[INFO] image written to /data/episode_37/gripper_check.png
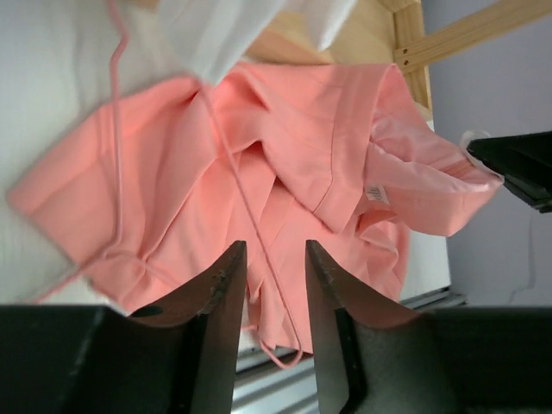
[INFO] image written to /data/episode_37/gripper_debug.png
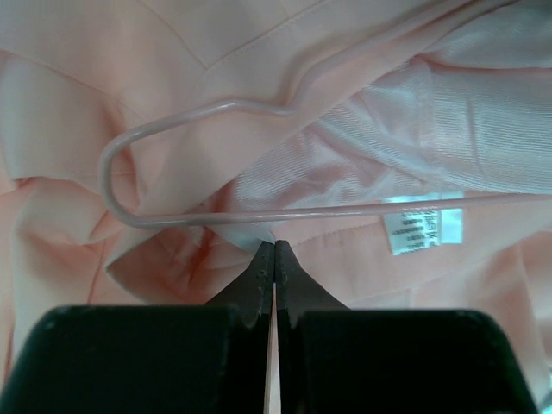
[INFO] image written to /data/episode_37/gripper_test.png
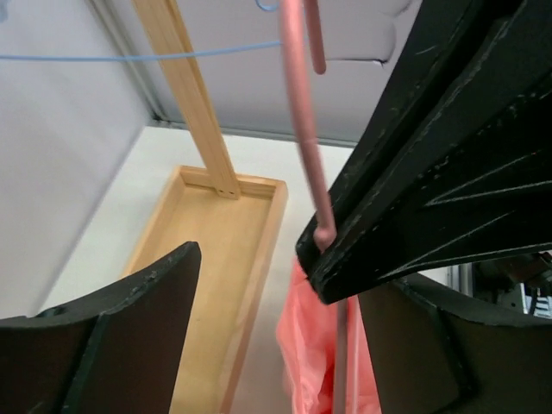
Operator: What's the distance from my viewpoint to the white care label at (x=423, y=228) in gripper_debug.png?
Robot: Seen from the camera, the white care label at (x=423, y=228) in gripper_debug.png lies at a depth of 17.6 centimetres.
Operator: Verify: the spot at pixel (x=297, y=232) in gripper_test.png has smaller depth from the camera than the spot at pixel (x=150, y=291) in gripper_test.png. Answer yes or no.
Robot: no
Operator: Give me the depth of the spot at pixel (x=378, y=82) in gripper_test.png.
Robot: Seen from the camera, the spot at pixel (x=378, y=82) in gripper_test.png lies at a depth of 66.1 centimetres.
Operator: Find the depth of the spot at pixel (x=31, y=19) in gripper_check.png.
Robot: Judging by eye, the spot at pixel (x=31, y=19) in gripper_check.png is 22.8 centimetres from the camera.
